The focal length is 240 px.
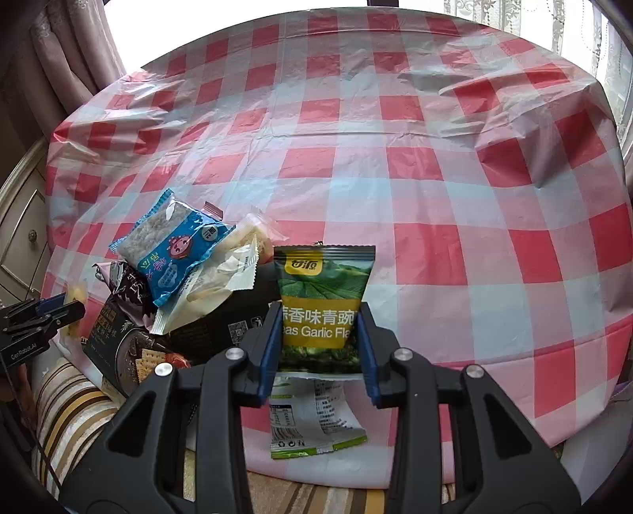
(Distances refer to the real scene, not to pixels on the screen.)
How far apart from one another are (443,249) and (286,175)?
16.6 cm

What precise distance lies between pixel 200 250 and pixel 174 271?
2.4cm

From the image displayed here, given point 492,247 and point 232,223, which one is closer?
point 492,247

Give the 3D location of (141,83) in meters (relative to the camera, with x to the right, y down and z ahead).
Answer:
(-0.415, -0.377, 0.351)

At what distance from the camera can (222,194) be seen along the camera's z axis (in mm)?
240

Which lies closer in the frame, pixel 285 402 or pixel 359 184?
pixel 285 402

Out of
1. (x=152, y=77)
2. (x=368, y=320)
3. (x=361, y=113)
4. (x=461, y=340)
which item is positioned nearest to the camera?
(x=368, y=320)

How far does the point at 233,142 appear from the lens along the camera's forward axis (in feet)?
0.98

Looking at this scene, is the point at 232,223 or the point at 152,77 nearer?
the point at 232,223

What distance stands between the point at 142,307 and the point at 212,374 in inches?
4.55

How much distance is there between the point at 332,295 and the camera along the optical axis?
113mm

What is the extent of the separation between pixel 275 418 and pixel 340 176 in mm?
209

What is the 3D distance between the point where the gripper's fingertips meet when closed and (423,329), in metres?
0.07

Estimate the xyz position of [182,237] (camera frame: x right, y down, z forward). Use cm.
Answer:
(-10.0, -0.7, 15.6)

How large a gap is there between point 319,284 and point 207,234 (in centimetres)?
9.6

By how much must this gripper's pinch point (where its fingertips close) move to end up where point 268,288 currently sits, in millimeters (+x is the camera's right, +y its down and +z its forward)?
(-34, -10, 20)

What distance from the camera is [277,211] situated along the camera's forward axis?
0.705ft

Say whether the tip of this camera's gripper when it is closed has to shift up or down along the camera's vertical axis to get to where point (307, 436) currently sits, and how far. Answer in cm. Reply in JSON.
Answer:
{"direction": "down", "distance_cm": 7.0}

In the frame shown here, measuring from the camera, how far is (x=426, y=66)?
0.27m

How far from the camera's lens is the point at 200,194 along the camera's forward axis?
0.25 meters

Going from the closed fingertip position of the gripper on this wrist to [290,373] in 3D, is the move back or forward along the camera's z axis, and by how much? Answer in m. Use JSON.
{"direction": "back", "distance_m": 0.022}

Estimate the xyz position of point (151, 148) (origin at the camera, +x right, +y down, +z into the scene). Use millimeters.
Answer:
(-319, -183, 351)

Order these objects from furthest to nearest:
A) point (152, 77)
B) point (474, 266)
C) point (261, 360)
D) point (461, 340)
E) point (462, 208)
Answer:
point (152, 77) > point (462, 208) > point (474, 266) > point (461, 340) > point (261, 360)

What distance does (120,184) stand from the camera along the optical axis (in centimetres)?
31.0

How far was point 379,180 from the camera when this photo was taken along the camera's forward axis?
22.1cm

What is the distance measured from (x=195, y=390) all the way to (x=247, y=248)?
11.0cm

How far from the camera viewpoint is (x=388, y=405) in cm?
6.4
